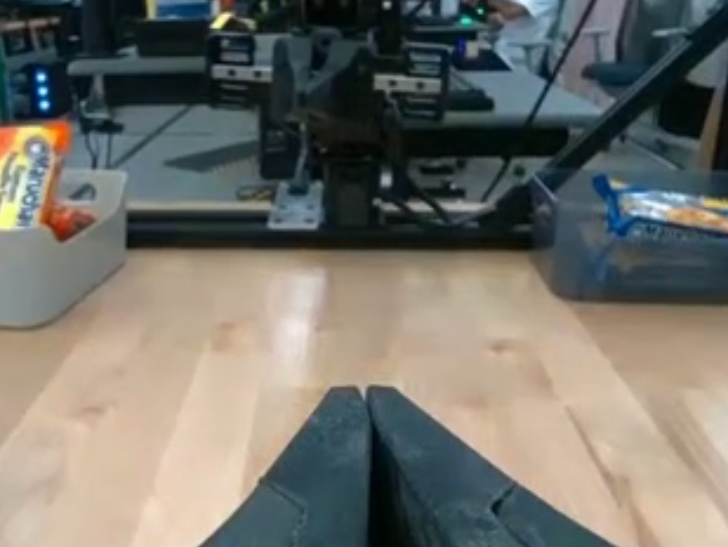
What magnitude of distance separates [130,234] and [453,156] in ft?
1.739

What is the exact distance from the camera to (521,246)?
2.463 ft

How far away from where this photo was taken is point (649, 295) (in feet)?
2.082

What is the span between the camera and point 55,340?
1.757ft

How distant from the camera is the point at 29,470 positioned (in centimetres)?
38.4

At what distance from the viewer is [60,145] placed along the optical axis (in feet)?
1.960

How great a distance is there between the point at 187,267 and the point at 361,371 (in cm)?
24.9

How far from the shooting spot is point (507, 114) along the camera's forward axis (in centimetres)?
109.8

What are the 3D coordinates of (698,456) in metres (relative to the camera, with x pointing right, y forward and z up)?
(0.178, 0.422, -0.098)

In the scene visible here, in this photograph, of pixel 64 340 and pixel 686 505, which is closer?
pixel 686 505

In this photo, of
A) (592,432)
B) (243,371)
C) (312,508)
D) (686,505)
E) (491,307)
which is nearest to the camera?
(312,508)

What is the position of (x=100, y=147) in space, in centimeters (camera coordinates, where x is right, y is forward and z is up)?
(-42.1, 118.7, 20.0)

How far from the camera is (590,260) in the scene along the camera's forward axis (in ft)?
2.051

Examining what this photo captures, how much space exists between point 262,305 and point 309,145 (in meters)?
0.188

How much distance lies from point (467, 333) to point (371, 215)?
22.8 cm

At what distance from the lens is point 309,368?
1.653 ft

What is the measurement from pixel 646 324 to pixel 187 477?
1.228 ft

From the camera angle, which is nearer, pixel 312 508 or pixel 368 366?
pixel 312 508

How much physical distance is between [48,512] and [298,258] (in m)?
0.398

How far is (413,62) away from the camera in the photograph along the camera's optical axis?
1.855ft

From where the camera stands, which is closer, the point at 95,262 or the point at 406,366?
the point at 406,366

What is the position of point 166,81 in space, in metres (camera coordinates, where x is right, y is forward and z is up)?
(-0.284, 1.075, 0.273)

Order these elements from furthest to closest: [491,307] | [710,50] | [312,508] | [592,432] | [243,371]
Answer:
[710,50] → [491,307] → [243,371] → [592,432] → [312,508]
